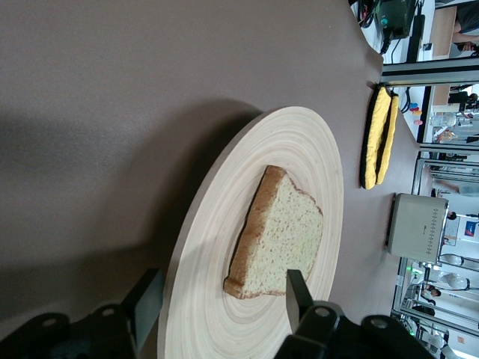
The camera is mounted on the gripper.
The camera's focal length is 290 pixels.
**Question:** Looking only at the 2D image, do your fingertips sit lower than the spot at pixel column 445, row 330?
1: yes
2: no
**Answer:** 2

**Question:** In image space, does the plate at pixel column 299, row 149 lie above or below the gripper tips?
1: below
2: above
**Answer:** 2

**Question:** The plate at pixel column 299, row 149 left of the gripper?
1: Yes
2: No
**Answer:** 2

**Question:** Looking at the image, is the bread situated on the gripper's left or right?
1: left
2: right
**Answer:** 2

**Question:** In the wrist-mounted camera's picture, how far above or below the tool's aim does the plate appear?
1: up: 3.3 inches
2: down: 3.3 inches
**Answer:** 1

